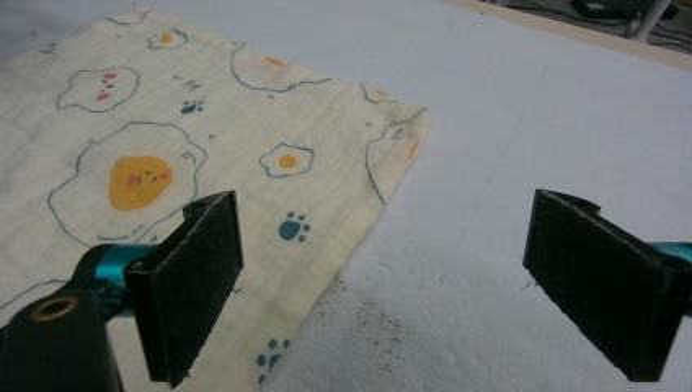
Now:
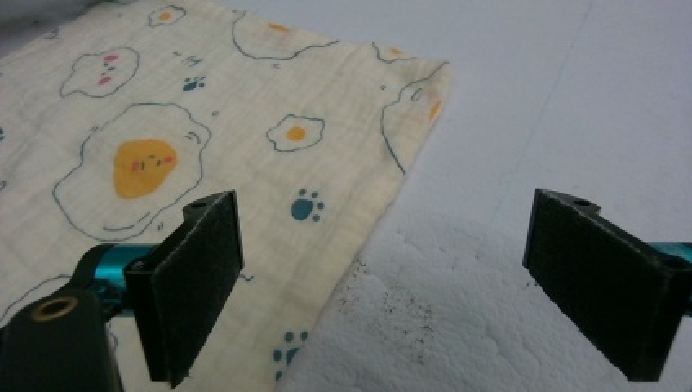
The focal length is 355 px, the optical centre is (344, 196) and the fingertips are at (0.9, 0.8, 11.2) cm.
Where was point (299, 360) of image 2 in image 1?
[280, 365]
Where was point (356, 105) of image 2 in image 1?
[344, 139]
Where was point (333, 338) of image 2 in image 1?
[312, 347]
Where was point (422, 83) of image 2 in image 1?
[403, 124]
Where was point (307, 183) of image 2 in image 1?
[295, 207]
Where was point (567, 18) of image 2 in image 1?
[528, 75]
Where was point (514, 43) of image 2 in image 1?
[483, 94]
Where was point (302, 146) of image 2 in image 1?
[293, 173]
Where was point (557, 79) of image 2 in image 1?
[517, 127]
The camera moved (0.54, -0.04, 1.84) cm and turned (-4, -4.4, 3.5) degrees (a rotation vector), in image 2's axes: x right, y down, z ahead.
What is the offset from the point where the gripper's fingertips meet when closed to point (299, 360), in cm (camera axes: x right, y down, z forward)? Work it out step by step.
Match in image 1: (280, 365)
Lens distortion: small
With the camera's turn undone = (280, 365) rotated by (4, 4.4, -3.5) degrees = (319, 337)
Shift in y = 337 - 360 = -23 px
Pixels from centre = 337 - 196 = 141 px
Depth = (focal length × move down - pixels from centre × move ahead) / shift = (355 × (-0.04) - 141 × 1.84) / (-23) = (-14.2 - 259.44) / (-23) = -273.64 / (-23) = 11.9 cm
Right of the camera = (x - centre x) × depth / focal length = (299 - 344) × 11.9 / 355 = -1.5 cm
Down from the camera = (y - centre y) × depth / focal length = (360 - 196) × 11.9 / 355 = 5.5 cm
Offset = (right, down, depth) - fingertips = (-1.5, 5.5, 11.9) - (0.9, 0.8, 11.2) = (-2.4, 4.7, 0.7) cm
Would closing now pinch that exact spot? no
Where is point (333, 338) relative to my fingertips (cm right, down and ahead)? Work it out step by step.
Match in image 1: (312, 347)
Lens distortion: small
With the camera's turn undone = (312, 347) rotated by (4, 4.4, -3.5) degrees = (348, 319)
Shift in y = 319 - 338 = -19 px
Pixels from centre = 319 - 196 = 123 px
Depth = (focal length × move down - pixels from centre × move ahead) / shift = (355 × (-0.04) - 123 × 1.84) / (-19) = (-14.2 - 226.32) / (-19) = -240.52 / (-19) = 12.7 cm
Right of the camera = (x - centre x) × depth / focal length = (333 - 344) × 12.7 / 355 = -0.4 cm
Down from the camera = (y - centre y) × depth / focal length = (338 - 196) × 12.7 / 355 = 5.1 cm
Offset = (right, down, depth) - fingertips = (-0.4, 5.1, 12.7) - (0.9, 0.8, 11.2) = (-1.3, 4.3, 1.5) cm
Would closing now pinch that exact spot? no
